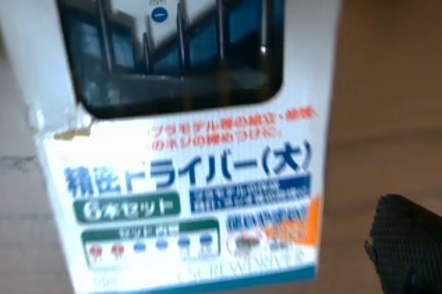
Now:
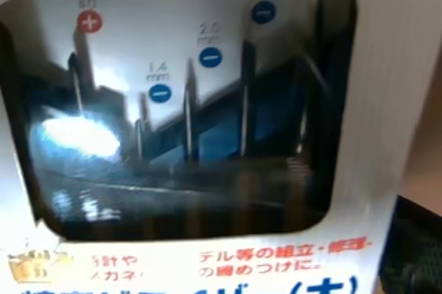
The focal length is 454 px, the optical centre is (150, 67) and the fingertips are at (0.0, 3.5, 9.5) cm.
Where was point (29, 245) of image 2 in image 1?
[71, 123]
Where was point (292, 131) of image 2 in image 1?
[256, 38]
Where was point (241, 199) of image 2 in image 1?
[221, 86]
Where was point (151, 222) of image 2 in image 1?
[158, 102]
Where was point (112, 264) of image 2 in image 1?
[131, 136]
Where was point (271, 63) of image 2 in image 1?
out of view
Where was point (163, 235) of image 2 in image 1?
[166, 110]
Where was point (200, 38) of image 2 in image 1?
out of view
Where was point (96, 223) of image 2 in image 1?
[118, 106]
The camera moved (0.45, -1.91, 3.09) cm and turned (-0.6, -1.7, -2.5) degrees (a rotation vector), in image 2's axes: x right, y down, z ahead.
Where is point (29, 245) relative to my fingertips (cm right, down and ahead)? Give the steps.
Match in image 1: (71, 123)
Lens distortion: small
Without the rotation = (71, 123) rotated by (0.6, 1.7, 2.5) degrees = (83, 115)
Parallax in y = 115 - 245 = -130 px
Pixels from centre = 115 - 67 = 48 px
Depth = (focal length * move down - pixels from centre * move ahead) / parallax = (454 * (-1.91) - 48 * 3.09) / (-130) = (-867.14 - 148.32) / (-130) = -1015.46 / (-130) = 7.8 cm
Right of the camera = (x - centre x) * depth / focal length = (29 - 150) * 7.8 / 454 = -2.1 cm
Down from the camera = (y - centre y) * depth / focal length = (245 - 67) * 7.8 / 454 = 3.1 cm
From the fingertips = (right, down, depth) - fingertips = (-2.1, 3.1, 7.8) - (0.0, 3.5, 9.5) = (-2.1, -0.4, -1.7) cm
Between the fingers? maybe
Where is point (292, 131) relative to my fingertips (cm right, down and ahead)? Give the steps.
Match in image 1: (256, 38)
Lens distortion: small
Without the rotation = (256, 38) rotated by (0.6, 1.7, 2.5) degrees = (272, 38)
Parallax in y = 38 - 131 = -93 px
Pixels from centre = 38 - 67 = -29 px
Depth = (focal length * move down - pixels from centre * move ahead) / parallax = (454 * (-1.91) - (-29) * 3.09) / (-93) = (-867.14 - (-89.61)) / (-93) = -777.53 / (-93) = 8.4 cm
Right of the camera = (x - centre x) * depth / focal length = (292 - 150) * 8.4 / 454 = 2.6 cm
Down from the camera = (y - centre y) * depth / focal length = (131 - 67) * 8.4 / 454 = 1.2 cm
From the fingertips = (right, down, depth) - fingertips = (2.6, 1.2, 8.4) - (0.0, 3.5, 9.5) = (2.6, -2.3, -1.1) cm
Between the fingers? no
